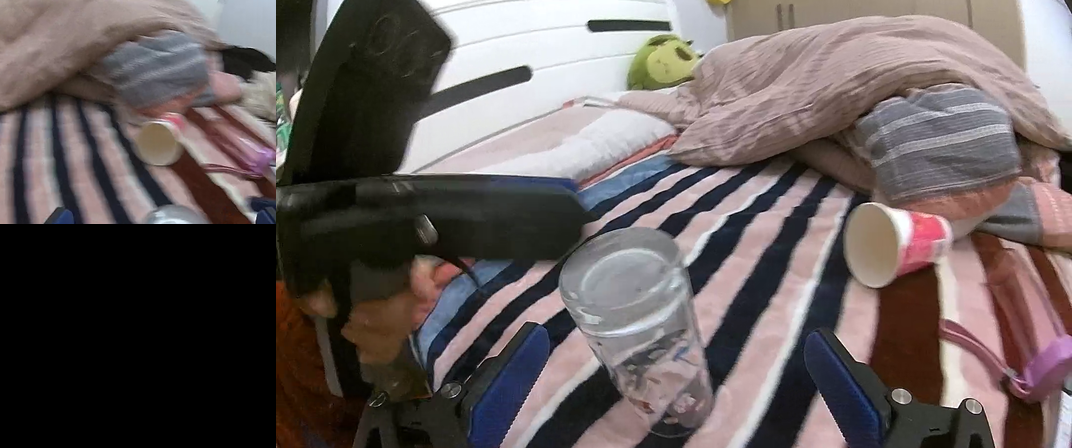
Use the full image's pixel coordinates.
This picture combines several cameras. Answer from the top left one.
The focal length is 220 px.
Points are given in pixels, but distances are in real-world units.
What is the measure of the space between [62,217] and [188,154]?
0.360 metres

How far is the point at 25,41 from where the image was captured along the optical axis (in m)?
0.509

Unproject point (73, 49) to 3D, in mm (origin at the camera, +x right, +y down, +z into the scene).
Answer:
(-153, -150, 487)

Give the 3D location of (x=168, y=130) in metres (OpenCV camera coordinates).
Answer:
(0.051, 0.030, 0.360)

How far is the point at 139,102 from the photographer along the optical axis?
49.0 cm

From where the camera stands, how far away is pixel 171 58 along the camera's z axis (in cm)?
49.8

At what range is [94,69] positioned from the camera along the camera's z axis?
55.8cm

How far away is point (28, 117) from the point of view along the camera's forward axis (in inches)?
17.88

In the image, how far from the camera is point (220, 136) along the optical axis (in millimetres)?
504

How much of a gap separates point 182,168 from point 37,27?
20.71 inches

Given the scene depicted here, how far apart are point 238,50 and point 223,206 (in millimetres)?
820

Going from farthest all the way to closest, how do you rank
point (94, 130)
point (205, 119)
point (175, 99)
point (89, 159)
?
point (205, 119)
point (175, 99)
point (94, 130)
point (89, 159)

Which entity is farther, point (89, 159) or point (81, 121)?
point (81, 121)

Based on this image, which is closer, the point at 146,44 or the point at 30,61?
the point at 30,61

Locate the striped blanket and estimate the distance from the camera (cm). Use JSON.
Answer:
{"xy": [30, 174], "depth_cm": 30.2}

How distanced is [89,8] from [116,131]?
33.5cm

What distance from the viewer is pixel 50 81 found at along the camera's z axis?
19.04 inches

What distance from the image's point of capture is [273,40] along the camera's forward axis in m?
2.171
